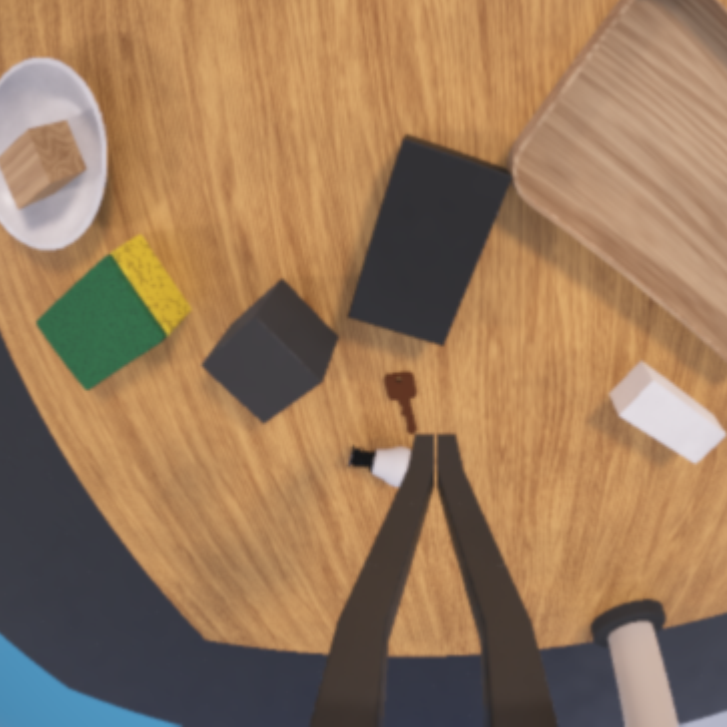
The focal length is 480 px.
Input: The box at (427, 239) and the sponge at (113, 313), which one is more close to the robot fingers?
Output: the box
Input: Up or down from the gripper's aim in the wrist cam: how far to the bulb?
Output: 0.105 metres down
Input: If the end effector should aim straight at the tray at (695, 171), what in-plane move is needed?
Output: 0.144 metres to the right, then 0.088 metres up
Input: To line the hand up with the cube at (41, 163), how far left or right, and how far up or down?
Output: 0.216 metres to the left, then 0.109 metres up
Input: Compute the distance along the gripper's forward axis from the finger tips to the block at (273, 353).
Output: about 0.070 metres
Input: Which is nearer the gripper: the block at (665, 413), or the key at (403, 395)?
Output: the key
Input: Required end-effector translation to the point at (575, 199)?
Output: 0.074 metres to the right, then 0.066 metres up, then 0.115 metres forward
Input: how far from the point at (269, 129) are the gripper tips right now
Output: about 0.180 metres
